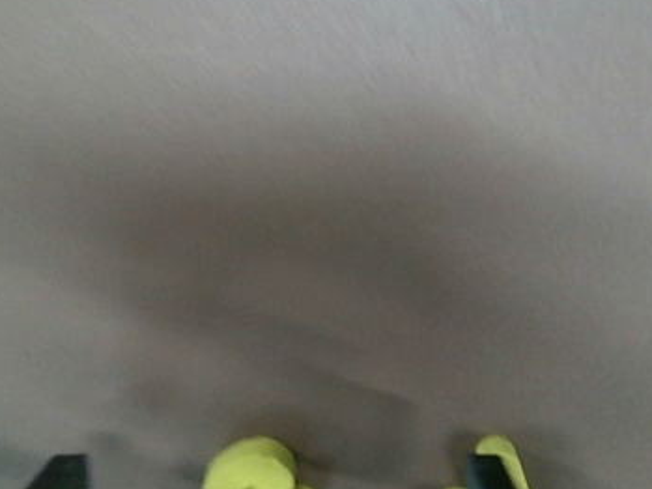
Operator: how far apart the spot at (137,258) and the spot at (19,254)
(Unit: centimeters) Reply in plain English.
Robot: The straight-line distance between the spot at (137,258) and the spot at (19,254) is 2.5 cm.
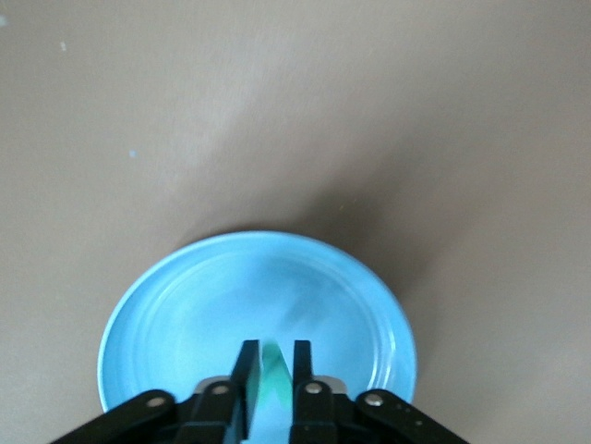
Operator: how far apart the spot at (537,284) and the spot at (179,46)
(Unit: centimeters) Reply in plain English.
Robot: The straight-line distance between the spot at (537,284) and the spot at (179,46) is 27.8 cm.
